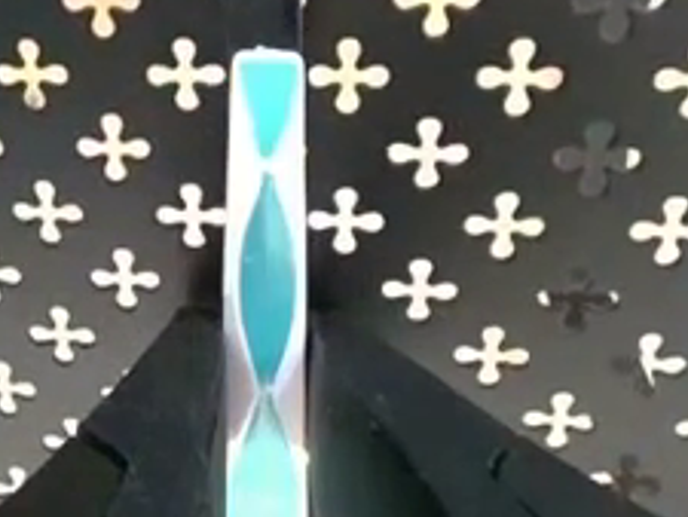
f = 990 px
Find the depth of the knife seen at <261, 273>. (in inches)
3.9 in
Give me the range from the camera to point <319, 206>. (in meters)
0.103 m
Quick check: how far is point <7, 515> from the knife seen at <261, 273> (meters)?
0.042 m
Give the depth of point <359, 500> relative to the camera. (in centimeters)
8.6 cm
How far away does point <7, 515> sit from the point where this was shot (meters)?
0.063 m
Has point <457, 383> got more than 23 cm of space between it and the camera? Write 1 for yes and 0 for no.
0
